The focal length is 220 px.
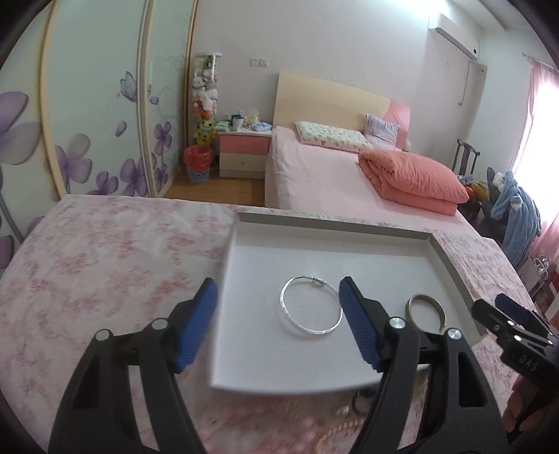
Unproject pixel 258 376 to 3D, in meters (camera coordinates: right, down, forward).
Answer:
(-0.017, 0.126, 0.150)

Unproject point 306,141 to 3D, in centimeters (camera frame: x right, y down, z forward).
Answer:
(22.4, -68.4, 159.8)

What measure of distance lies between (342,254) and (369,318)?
0.693ft

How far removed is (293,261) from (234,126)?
1773 mm

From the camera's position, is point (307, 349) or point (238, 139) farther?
point (238, 139)

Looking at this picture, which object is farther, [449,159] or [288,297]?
[449,159]

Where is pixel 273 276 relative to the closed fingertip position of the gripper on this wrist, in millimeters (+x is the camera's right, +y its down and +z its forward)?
(-5, 20, 110)

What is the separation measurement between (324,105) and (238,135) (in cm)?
88.6

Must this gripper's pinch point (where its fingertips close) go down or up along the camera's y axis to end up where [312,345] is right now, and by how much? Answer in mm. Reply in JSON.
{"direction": "down", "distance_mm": 77}

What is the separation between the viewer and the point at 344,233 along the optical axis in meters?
0.294

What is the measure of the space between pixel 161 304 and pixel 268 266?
0.428ft

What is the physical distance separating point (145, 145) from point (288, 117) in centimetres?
130.3

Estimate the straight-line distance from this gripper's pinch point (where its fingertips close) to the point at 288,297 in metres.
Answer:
0.099

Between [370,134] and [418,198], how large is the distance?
1.117m

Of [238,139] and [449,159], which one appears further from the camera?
[449,159]

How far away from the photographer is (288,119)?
186.5cm

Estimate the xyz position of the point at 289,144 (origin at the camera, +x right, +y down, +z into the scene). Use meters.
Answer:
(0.080, -0.640, 1.562)

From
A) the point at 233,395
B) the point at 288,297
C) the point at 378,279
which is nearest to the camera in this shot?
the point at 233,395

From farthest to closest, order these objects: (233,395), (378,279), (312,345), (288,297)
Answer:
1. (378,279)
2. (288,297)
3. (312,345)
4. (233,395)

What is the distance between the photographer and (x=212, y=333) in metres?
0.153

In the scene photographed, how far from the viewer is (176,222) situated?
289 mm

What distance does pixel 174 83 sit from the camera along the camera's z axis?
135.2 centimetres

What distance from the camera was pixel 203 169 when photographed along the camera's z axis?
5.764 feet

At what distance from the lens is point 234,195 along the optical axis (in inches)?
67.95

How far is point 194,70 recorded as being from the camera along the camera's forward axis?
142.5cm

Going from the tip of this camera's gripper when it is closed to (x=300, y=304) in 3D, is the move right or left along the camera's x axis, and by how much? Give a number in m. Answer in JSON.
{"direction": "right", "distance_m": 0.024}

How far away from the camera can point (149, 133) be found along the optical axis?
3.883 feet
